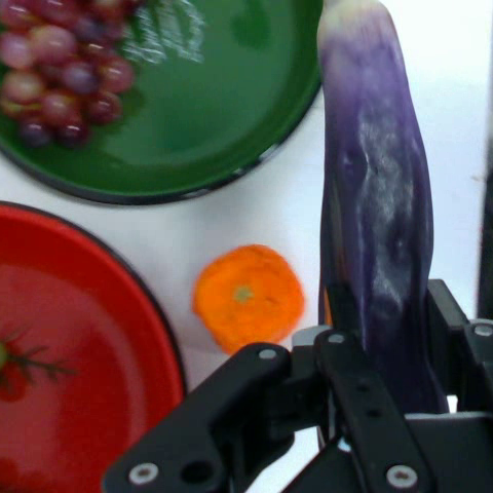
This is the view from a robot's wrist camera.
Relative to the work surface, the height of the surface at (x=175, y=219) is 0 mm.
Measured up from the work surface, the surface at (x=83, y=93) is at 38 mm.
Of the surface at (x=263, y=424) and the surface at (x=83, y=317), the surface at (x=83, y=317) is lower.
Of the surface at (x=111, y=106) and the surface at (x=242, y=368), the surface at (x=111, y=106) is lower.
